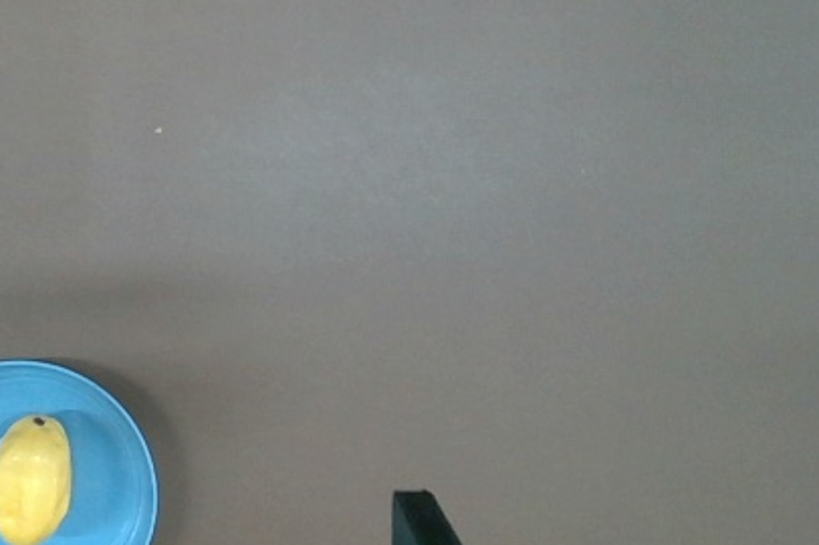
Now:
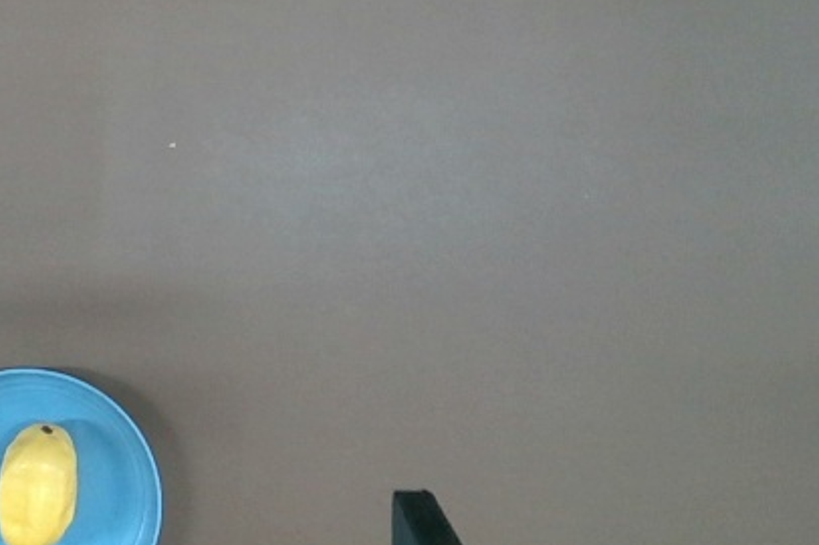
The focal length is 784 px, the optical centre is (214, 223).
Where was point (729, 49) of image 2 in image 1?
[727, 15]
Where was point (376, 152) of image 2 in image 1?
[366, 131]
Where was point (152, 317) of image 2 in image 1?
[143, 306]
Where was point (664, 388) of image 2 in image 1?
[666, 364]
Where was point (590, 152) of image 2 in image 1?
[585, 125]
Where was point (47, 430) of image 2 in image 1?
[39, 422]
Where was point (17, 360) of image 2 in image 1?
[8, 352]
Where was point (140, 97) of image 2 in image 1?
[124, 83]
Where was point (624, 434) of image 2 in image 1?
[626, 412]
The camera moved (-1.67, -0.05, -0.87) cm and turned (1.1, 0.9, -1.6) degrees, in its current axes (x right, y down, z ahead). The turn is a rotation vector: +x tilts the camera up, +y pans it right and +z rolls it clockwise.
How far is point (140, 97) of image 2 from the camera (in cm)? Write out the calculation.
In image 1: (124, 83)
Lens distortion: small
With the camera's turn undone = (124, 83) rotated by (-1.1, -0.9, 1.6) degrees = (116, 96)
Parallax in x = 116 − 140 = -24 px
Pixels from centre = 116 − 214 = -98 px
Depth = (focal length × move right − pixels from centre × move ahead) / parallax = (784 × (-1.67) − (-98) × (-0.87)) / (-24) = (-1309.28 − 85.26) / (-24) = -1394.54 / (-24) = 58.1 cm
